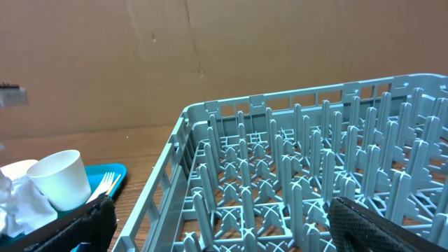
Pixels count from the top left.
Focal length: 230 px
Q: Where does the white cup at [58, 176] sit laterally compared with the fingertips? Tell me briefly.
A: About 250 millimeters left.
Q: If the hand keeps moving straight where it points, how far until the fingertips are level with the white cup at [58, 176]? Tell me briefly.
A: That'd be 206 millimeters.
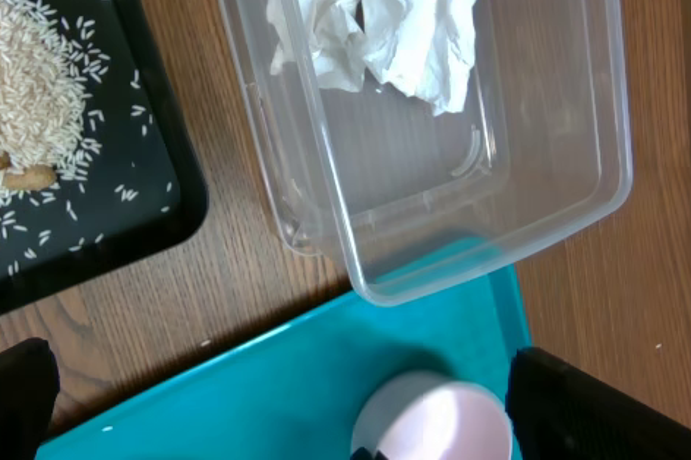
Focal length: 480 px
Q: Where does the white cup sit laterally compared with the fingertips? Tell me briefly.
A: About 105 millimeters right.
Q: If the hand keeps moving straight where it points, how far until the fingertips are level with the white cup? Tell me briefly.
A: That'd be 158 millimeters.
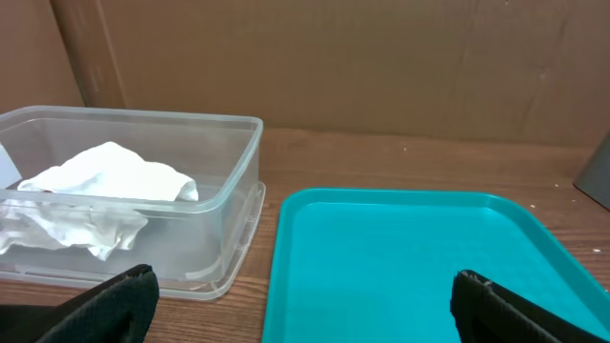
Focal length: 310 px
Q: Where does the teal tray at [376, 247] sit laterally compared with the fingertips? Tell me briefly.
A: About 76 millimeters right.
Q: If the hand keeps moving straight where it points, how far until the fingertips are level with the teal tray? Tell me briefly.
A: That'd be 195 millimeters.
